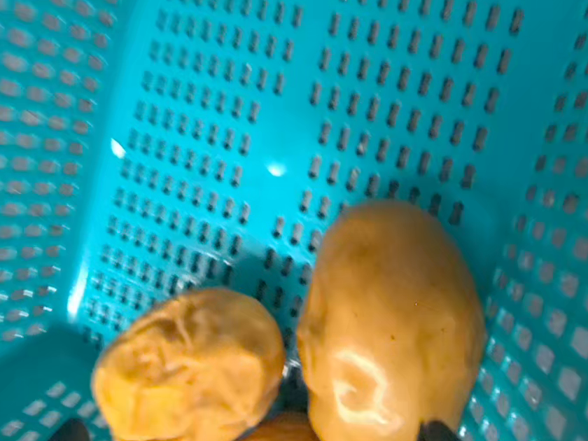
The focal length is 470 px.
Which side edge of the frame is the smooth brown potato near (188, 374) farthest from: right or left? right
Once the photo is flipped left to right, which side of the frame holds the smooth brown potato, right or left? right
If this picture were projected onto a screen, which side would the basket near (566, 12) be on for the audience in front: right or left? right
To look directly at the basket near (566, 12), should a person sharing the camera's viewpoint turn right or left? right
